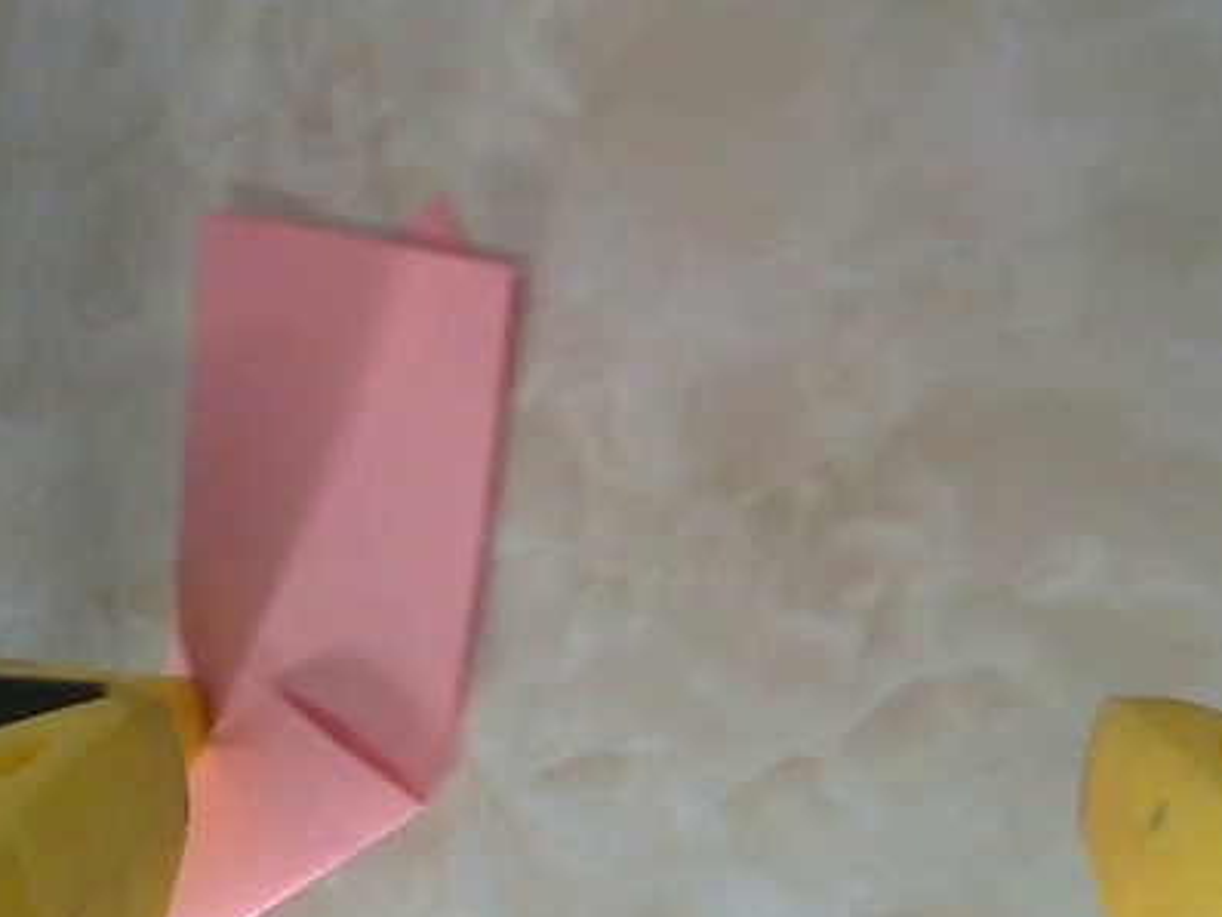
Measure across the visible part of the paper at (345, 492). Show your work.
Actual size ≈ 13.6 cm
Edges: (323, 875), (361, 230)
Size in pixels = √((361 - 323)² + (875 - 230)²) = 646 px
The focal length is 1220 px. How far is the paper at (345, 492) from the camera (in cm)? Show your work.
Distance from the camera = focal length · actual size / size in pixels = 1220 · 13.6 / 646 = 25.7 cm
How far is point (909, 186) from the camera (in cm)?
17.4
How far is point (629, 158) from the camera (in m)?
0.21
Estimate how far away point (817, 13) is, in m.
0.18
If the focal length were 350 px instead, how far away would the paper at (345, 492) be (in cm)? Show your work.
Distance from the camera = focal length · actual size / size in pixels = 350 · 13.6 / 646 = 7.4 cm
